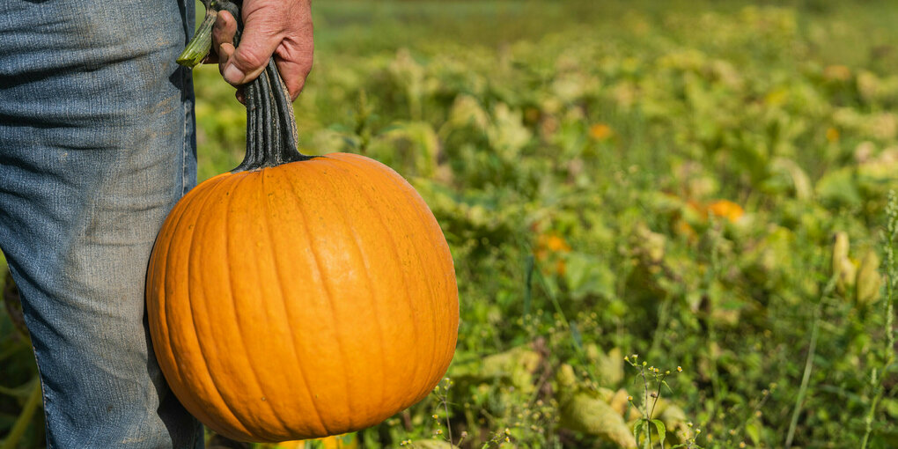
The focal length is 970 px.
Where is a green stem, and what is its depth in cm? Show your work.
Pixel: (269, 123)
Opposite edges: (268, 60), (269, 166)
Apparent size = √((269 − 268)² + (166 − 60)²) = 106 px
Physical size ≈ 9.8 cm
Depth = focal length × physical size ÷ apparent size = 970 × 9.8 ÷ 106 = 89.7 cm
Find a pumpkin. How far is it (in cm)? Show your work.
Pixel: (300, 288)
Opposite edges: (270, 62), (329, 434)
Apparent size = √((329 − 270)² + (434 − 62)²) = 377 px
Physical size ≈ 32.5 cm
Depth = focal length × physical size ÷ apparent size = 970 × 32.5 ÷ 377 = 83.6 cm
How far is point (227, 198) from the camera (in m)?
0.845
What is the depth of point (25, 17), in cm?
80.0
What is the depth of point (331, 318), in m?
0.821
